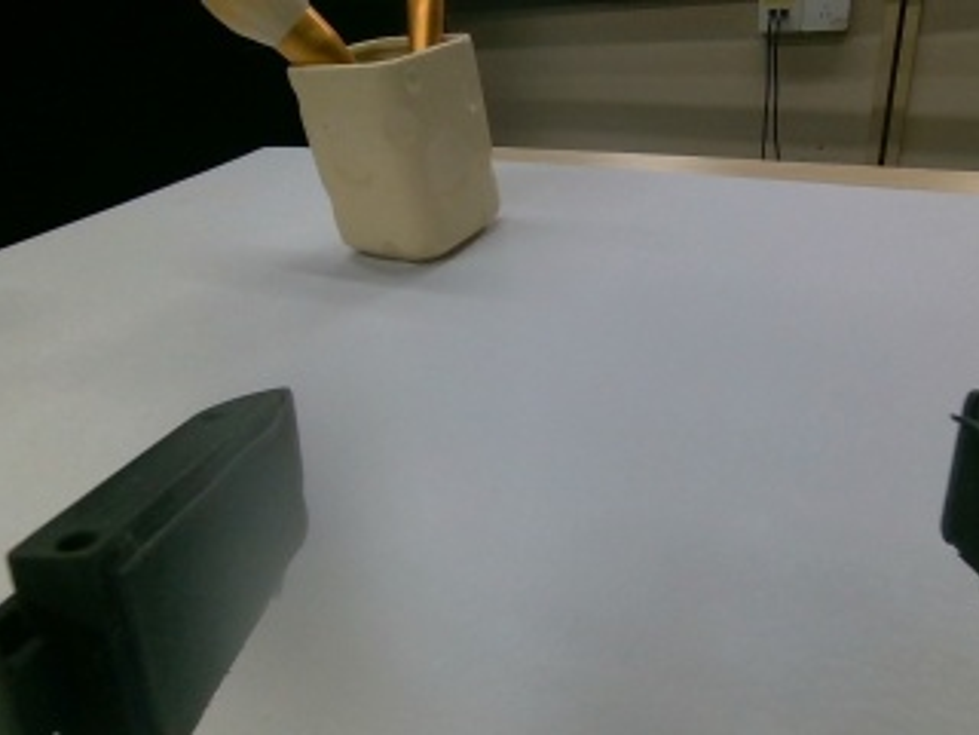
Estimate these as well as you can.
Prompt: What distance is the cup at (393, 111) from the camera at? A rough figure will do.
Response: approximately 33 cm

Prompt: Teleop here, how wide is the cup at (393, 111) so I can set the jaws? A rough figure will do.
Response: approximately 10 cm

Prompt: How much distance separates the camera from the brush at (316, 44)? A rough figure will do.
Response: approximately 34 cm

